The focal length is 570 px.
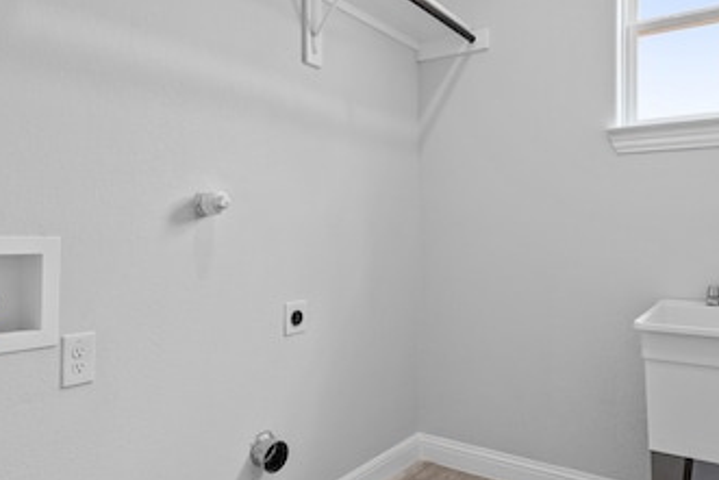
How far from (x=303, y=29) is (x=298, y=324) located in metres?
1.02

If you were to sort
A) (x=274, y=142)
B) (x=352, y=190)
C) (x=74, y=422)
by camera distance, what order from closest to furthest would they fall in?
(x=74, y=422), (x=274, y=142), (x=352, y=190)

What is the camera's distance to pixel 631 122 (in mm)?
2171

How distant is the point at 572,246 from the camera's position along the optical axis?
227 cm

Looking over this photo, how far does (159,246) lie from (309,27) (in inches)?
37.6

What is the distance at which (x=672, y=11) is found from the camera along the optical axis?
2.16 meters

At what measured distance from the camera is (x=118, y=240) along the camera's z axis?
1410mm

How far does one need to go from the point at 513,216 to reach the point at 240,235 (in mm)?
1210

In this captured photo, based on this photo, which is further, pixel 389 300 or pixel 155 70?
pixel 389 300

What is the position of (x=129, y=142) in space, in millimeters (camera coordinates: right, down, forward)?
(-579, -246, 1427)

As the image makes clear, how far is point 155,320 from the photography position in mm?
1501

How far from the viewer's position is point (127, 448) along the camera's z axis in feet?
4.71

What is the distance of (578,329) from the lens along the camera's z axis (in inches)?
88.8

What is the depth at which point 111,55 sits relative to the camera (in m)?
1.39

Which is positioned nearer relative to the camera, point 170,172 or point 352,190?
point 170,172

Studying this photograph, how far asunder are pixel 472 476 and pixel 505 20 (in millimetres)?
1958

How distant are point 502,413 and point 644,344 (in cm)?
96

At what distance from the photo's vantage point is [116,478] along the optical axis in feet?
4.63

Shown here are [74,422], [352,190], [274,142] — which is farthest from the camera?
[352,190]

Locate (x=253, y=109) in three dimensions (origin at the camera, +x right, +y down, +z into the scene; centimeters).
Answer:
(-33, -41, 178)

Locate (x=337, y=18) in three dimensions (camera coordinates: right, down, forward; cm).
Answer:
(-8, -84, 215)

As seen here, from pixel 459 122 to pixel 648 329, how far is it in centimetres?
127
